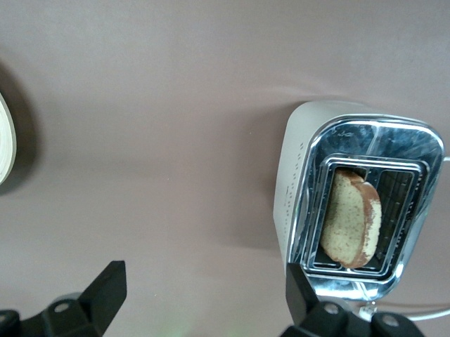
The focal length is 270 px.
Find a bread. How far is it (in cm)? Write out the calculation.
Position in the image: (350, 231)
Opposite edges: (343, 265), (362, 178)
Size in pixels = sqrt((362 - 343)^2 + (265 - 178)^2) = 89 px
True size ≈ 10.2 cm
Distance = focal length * true size / size in pixels = 270 * 10.2 / 89 = 30.9 cm
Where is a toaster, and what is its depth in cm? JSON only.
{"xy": [396, 152], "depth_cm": 29.1}
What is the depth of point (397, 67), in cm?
42.6
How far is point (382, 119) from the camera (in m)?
0.28
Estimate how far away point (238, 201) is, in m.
0.52
